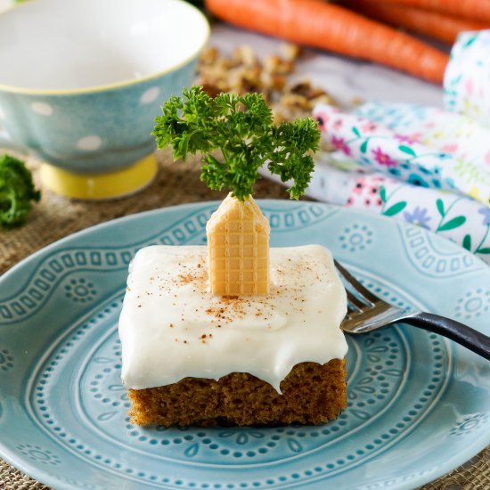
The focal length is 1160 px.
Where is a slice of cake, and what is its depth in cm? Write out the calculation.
Location: (234, 288)
Edges: (229, 424), (237, 95)
Span in the image = √((237 - 229)² + (424 - 95)²) = 329 px
Real span ≈ 10.9 cm
Distance from the camera = focal length · real span / span in the image = 1160 · 10.9 / 329 = 38.4 cm
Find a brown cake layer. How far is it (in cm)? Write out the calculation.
Location: (247, 398)
Edges: (131, 409), (345, 391)
Span in the image = √((345 - 131)² + (409 - 391)²) = 215 px
Real span ≈ 7.1 cm
Distance from the camera = focal length · real span / span in the image = 1160 · 7.1 / 215 = 38.3 cm
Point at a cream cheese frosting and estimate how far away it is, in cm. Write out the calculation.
Location: (227, 325)
Edges: (118, 327), (345, 309)
Span in the image = √((345 - 118)² + (327 - 309)²) = 228 px
Real span ≈ 7.5 cm
Distance from the camera = focal length · real span / span in the image = 1160 · 7.5 / 228 = 38.2 cm
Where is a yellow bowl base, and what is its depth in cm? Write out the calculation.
Location: (100, 181)
Edges: (44, 184), (154, 176)
Span in the image = √((154 - 44)² + (184 - 176)²) = 110 px
Real span ≈ 5.3 cm
Distance from the camera = focal length · real span / span in the image = 1160 · 5.3 / 110 = 55.9 cm
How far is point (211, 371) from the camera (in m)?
0.377
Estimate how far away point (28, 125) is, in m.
0.520
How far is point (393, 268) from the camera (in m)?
0.457
